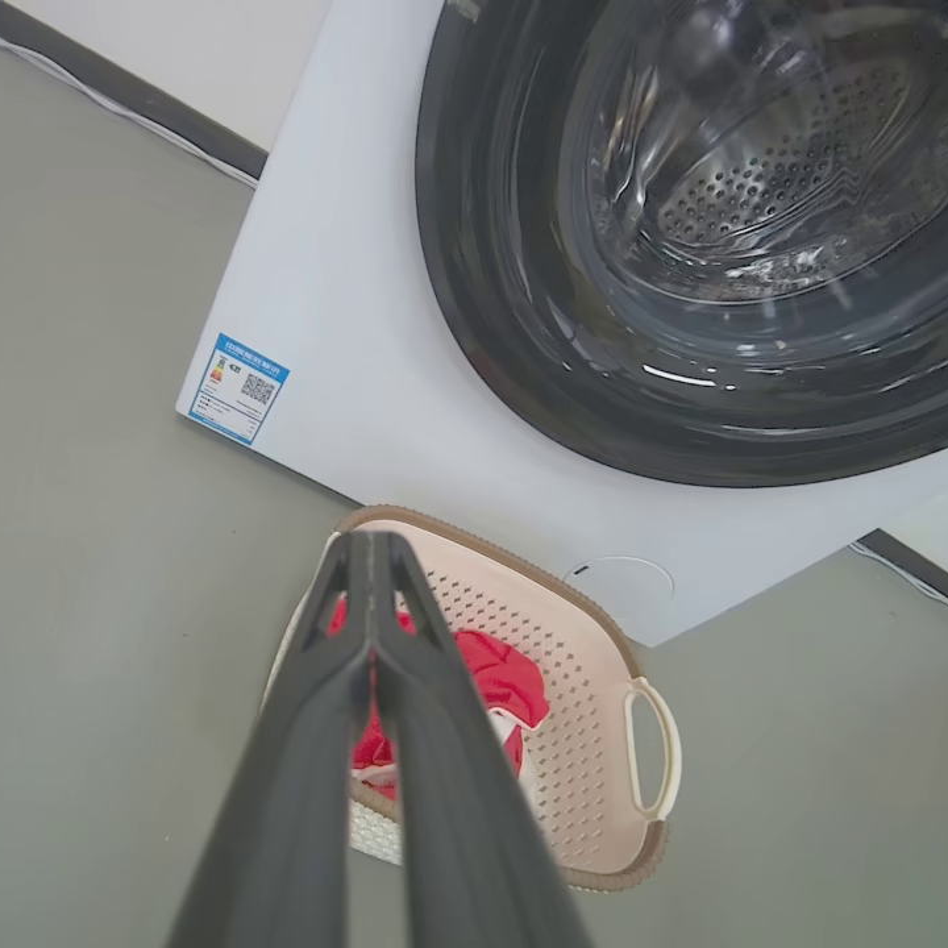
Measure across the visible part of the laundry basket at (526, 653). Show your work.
Real span: about 29.8 cm
Edges: (440, 522), (660, 857)
Span in the image = sqrt((660 - 440)^2 + (857 - 522)^2) = 401 px
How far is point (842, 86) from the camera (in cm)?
41.2
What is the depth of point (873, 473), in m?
0.557
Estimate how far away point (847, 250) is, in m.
0.480
